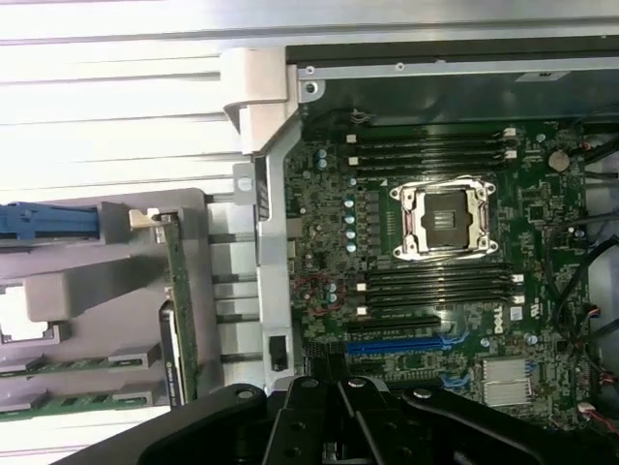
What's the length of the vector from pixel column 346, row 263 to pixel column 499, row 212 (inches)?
6.1 in
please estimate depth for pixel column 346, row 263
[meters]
0.361 m
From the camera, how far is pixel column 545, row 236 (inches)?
14.4 in
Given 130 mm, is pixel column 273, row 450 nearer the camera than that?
yes
